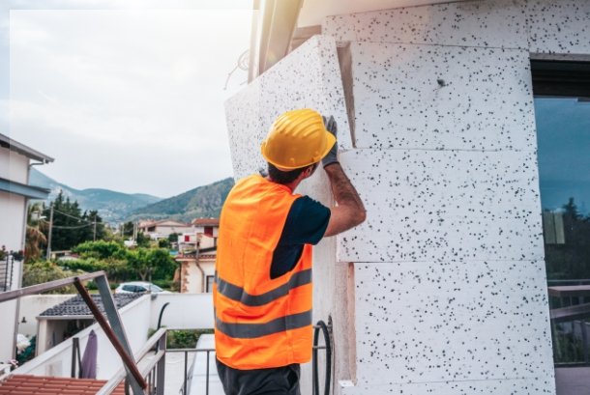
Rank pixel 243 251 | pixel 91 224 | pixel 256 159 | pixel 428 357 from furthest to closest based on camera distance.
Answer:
1. pixel 91 224
2. pixel 256 159
3. pixel 428 357
4. pixel 243 251

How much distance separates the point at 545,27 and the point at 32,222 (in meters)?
44.2

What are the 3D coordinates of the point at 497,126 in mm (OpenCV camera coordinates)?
(1062, -375, 1972)

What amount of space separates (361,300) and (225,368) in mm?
705

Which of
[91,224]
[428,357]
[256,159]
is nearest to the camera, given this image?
[428,357]

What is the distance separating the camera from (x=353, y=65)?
193cm

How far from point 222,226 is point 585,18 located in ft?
7.41

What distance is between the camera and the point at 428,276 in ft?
6.14

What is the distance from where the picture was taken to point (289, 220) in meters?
1.49

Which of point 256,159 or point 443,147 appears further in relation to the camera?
point 256,159

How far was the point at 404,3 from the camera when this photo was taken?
1.94 meters

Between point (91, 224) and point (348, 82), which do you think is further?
point (91, 224)

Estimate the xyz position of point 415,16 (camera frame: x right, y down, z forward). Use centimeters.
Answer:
(64, -96, 199)

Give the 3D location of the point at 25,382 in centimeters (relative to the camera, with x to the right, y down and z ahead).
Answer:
(-196, 135, 274)

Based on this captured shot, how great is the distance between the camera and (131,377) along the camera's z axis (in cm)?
201

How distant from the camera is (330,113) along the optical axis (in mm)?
1850

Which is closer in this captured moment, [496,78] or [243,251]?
[243,251]

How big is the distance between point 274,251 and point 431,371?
3.37 ft

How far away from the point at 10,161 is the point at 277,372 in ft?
57.0

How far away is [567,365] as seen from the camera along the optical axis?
2.11m

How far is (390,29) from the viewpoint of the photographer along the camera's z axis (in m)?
1.97

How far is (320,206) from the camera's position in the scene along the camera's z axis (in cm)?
153

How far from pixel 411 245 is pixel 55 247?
62874mm
